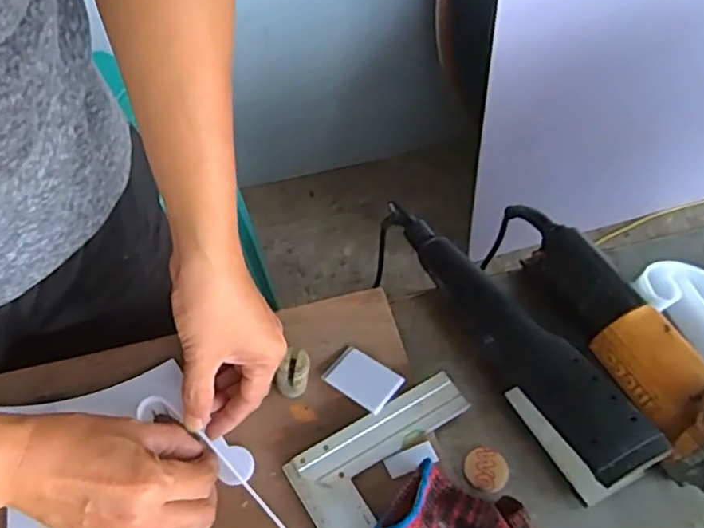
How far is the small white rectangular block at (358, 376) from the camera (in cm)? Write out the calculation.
Endpoints: (335, 358), (393, 398)
True size ≈ 5.7 cm
Size in the image = √((393 − 335)² + (398 − 358)²) = 70 px
Focal length ≈ 620 px
Distance = focal length × true size / size in the image = 620 × 5.7 / 70 = 50.5 cm
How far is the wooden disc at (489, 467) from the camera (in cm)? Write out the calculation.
Endpoints: (486, 447), (487, 494)
True size ≈ 3.7 cm
Size in the image = √((487 − 486)² + (494 − 447)²) = 47 px
Distance = focal length × true size / size in the image = 620 × 3.7 / 47 = 48.8 cm
